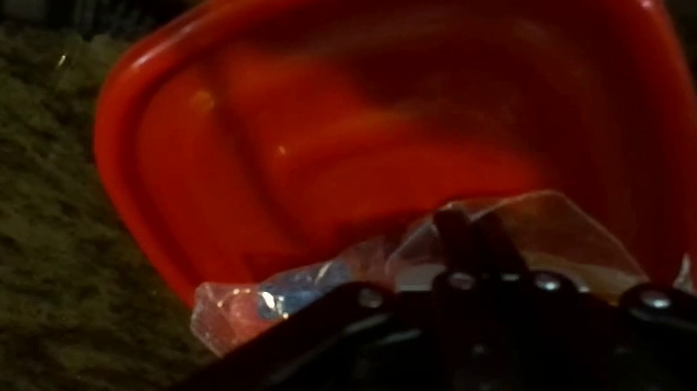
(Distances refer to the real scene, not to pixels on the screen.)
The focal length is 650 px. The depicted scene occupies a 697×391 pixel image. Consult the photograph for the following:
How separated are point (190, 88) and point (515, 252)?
0.10 metres

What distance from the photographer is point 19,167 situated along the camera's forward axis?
21.4 cm

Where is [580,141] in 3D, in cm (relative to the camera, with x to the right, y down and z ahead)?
(6.2, -1.4, 17.3)

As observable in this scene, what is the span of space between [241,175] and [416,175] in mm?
52

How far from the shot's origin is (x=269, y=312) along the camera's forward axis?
19.4 centimetres

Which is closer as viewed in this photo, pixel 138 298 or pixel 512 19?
pixel 512 19

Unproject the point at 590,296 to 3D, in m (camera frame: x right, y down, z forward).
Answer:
(0.046, 0.019, 0.125)

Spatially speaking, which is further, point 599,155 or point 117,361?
point 117,361

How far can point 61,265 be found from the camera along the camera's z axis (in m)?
0.24

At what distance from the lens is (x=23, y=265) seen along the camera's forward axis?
249 mm

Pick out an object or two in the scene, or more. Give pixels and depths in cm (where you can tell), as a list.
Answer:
- packet [303,290]
- red dish [391,108]: 17.6 cm

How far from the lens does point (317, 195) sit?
19.7cm

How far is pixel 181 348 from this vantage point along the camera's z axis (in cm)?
26.6

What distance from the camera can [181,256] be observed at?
20.7 centimetres

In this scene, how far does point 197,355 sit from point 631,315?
19.2 cm

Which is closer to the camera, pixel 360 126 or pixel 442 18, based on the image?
pixel 442 18

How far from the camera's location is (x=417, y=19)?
0.16m

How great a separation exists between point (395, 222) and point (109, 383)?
17.3 cm
